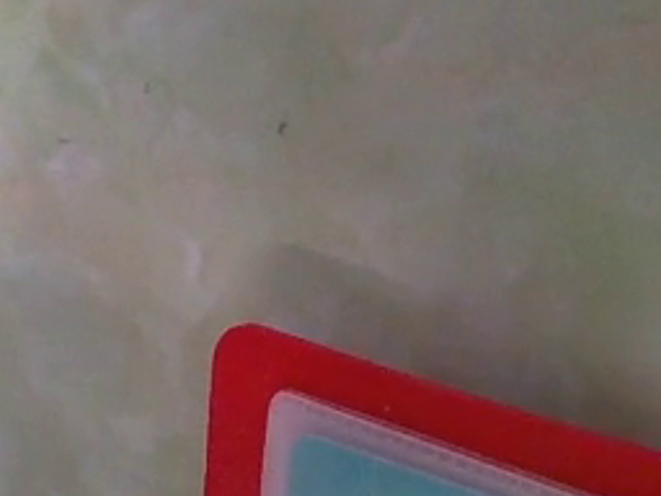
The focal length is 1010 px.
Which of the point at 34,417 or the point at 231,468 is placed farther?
the point at 34,417

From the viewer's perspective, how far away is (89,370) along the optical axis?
0.592 ft

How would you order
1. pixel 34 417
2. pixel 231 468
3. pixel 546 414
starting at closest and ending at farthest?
1. pixel 546 414
2. pixel 231 468
3. pixel 34 417

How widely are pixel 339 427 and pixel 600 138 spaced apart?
48 mm

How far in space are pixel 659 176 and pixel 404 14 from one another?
3.6 centimetres

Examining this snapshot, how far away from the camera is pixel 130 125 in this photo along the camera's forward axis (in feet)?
0.530

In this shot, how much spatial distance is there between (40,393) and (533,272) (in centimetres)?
10.9

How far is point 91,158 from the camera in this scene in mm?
169

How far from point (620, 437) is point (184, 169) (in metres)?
0.074

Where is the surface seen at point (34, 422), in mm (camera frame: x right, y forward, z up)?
(-59, 195, -35)

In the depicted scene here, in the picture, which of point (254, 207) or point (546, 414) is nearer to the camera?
point (546, 414)

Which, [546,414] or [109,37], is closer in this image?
[546,414]

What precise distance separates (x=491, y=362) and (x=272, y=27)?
54mm

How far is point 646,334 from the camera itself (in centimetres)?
11.5

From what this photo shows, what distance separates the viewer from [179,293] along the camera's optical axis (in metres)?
0.161

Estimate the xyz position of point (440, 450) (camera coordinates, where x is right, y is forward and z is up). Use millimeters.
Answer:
(13, 123, -24)

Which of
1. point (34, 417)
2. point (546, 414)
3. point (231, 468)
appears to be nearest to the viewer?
point (546, 414)

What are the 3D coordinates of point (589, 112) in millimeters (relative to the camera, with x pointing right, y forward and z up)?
(28, 115, 15)

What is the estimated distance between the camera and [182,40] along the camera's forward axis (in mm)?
151

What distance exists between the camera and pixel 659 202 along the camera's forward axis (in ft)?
0.367

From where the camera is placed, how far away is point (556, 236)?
12.0 cm

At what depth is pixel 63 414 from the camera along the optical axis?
0.618 ft

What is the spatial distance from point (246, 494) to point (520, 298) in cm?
5.0
